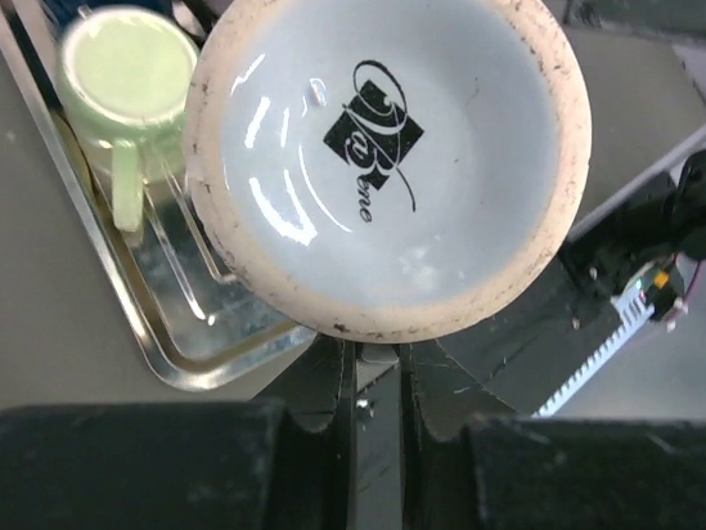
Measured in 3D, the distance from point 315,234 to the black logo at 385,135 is 2.0 centimeters.
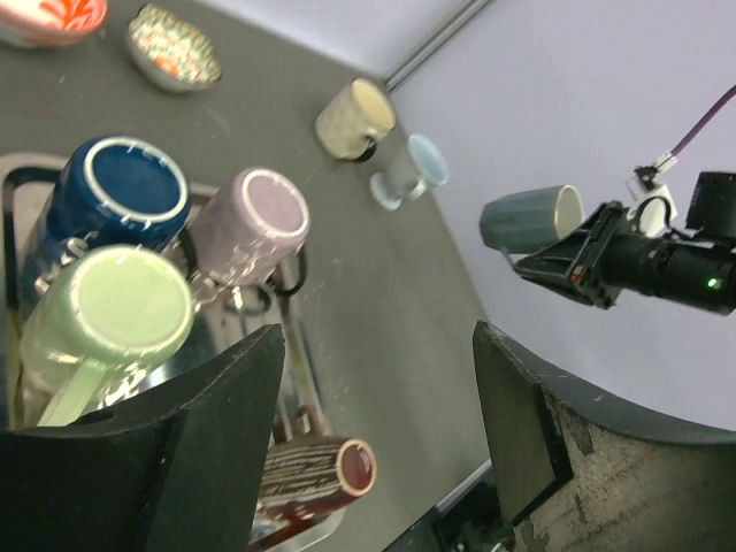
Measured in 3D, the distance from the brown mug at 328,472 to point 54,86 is 40.9 centimeters.
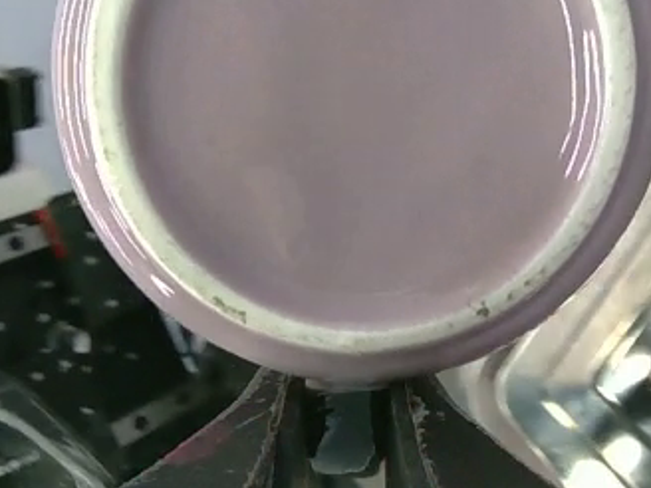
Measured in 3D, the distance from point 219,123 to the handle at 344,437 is 5.4 centimeters.
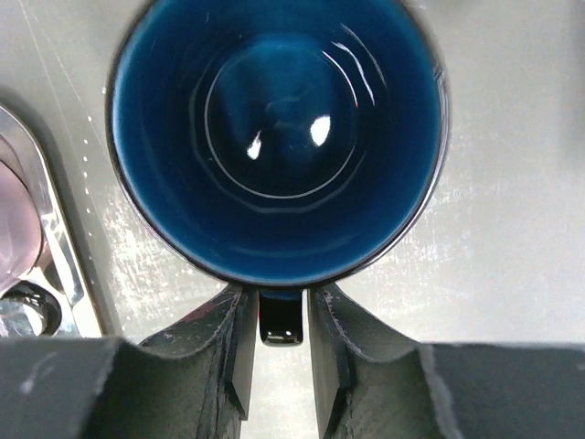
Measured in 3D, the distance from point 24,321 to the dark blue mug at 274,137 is 18.9 centimeters.
